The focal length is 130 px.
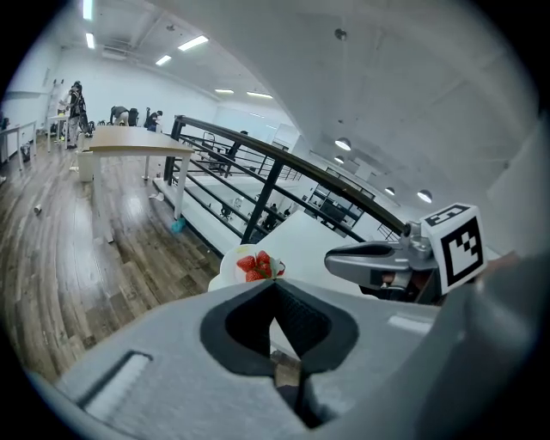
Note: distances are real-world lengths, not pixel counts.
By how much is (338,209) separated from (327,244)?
847.4 centimetres

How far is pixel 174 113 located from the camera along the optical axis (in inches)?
154.35

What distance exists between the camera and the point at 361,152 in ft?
17.866

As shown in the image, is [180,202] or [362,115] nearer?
[180,202]

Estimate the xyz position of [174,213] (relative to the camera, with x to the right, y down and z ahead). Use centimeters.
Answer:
(-106.8, -2.8, 121.9)

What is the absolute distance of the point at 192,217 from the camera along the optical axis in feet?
4.136

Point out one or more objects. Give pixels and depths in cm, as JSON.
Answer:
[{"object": "strawberries", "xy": [260, 268], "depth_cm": 23.2}]

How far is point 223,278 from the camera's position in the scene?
206mm

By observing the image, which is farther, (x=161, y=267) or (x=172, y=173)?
(x=172, y=173)

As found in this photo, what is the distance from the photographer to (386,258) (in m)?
0.118

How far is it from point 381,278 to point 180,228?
4.866 feet

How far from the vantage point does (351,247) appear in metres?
0.178

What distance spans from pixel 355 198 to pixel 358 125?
5.102 meters

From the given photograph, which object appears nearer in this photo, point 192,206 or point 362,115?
point 192,206

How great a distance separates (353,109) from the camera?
9.950 ft

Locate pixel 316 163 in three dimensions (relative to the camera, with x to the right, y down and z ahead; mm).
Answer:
(2615, -3154, 7262)

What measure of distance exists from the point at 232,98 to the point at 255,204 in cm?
690.8

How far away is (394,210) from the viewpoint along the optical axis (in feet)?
20.683
